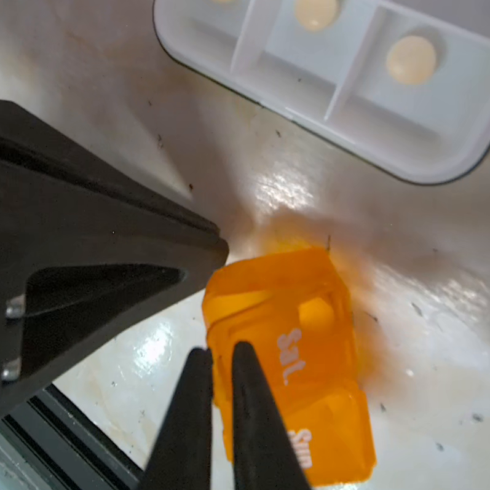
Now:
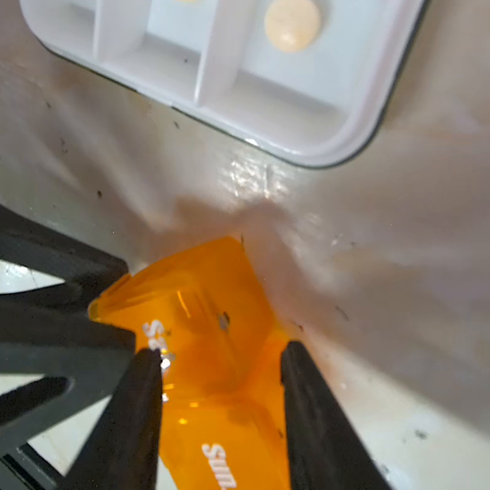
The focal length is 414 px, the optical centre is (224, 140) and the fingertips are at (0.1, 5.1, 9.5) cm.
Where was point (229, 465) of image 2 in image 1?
[310, 449]
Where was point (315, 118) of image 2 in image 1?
[420, 142]
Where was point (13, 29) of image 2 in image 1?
[122, 32]
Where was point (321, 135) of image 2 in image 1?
[426, 157]
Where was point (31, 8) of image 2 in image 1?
[164, 19]
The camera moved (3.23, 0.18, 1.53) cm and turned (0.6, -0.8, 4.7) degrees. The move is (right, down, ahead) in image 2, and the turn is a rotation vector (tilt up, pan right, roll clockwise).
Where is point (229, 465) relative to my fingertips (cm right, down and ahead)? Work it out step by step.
In image 1: (310, 449)
Lens distortion: small
Without the rotation = (310, 449) rotated by (-0.6, 0.8, -4.7) degrees = (342, 448)
Disparity in x = 342 - 229 = 113 px
Pixels from centre = 342 - 224 = 118 px
Depth = (focal length × move right - pixels from centre × move ahead) / disparity = (414 × 3.23 - 118 × 1.53) / 113 = (1337.22 - 180.54) / 113 = 1156.68 / 113 = 10.2 cm
Right of the camera ≈ 0.1 cm
Down from the camera ≈ 7.5 cm
From the fingertips = (right, down, depth) - fingertips = (0.1, 7.5, 10.2) - (0.1, 5.1, 9.5) = (0.0, 2.4, 0.7) cm
Between the fingers? no
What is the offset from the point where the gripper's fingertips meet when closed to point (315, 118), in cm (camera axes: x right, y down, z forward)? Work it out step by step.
In image 1: (420, 142)
Lens distortion: small
Without the rotation = (420, 142) rotated by (-0.6, 0.8, -4.7) degrees = (427, 130)
Disparity in x = 427 - 315 = 112 px
Pixels from centre = 427 - 224 = 203 px
Depth = (focal length × move right - pixels from centre × move ahead) / disparity = (414 × 3.23 - 203 × 1.53) / 112 = (1337.22 - 310.59) / 112 = 1026.63 / 112 = 9.2 cm
Right of the camera = (x - centre x) × depth / focal length = (315 - 224) × 9.2 / 414 = 2.0 cm
Down from the camera = (y - centre y) × depth / focal length = (118 - 140) × 9.2 / 414 = -0.5 cm
From the fingertips = (right, down, depth) - fingertips = (2.0, -0.5, 9.2) - (0.1, 5.1, 9.5) = (1.9, -5.6, -0.3) cm
Between the fingers? no
